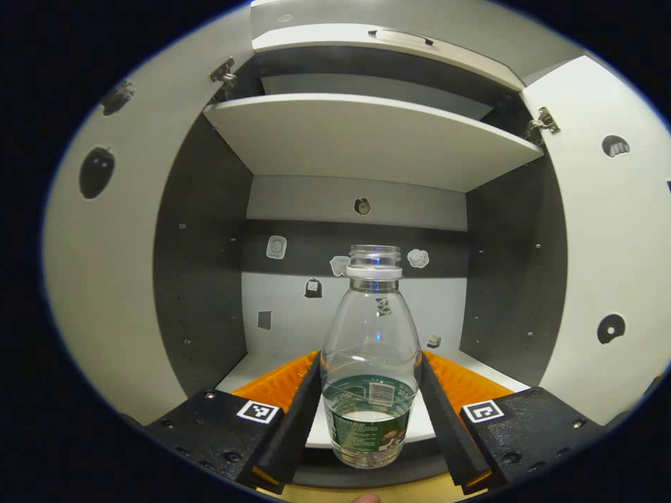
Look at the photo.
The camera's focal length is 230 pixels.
the cabinet shelf at <253, 365> range from camera: 0.373 m
the surface at <375, 211> depth from viewpoint: 0.443 m
Distance (the cabinet shelf at <253, 365>, the surface at <392, 321>): 0.388 m
sensor-to-surface at <460, 406> distance: 0.065 m
deeper object, the surface at <489, 287> vs the surface at <392, 321>: the surface at <489, 287>
est. distance the surface at <215, 300> to the surface at <489, 287>: 0.493 m
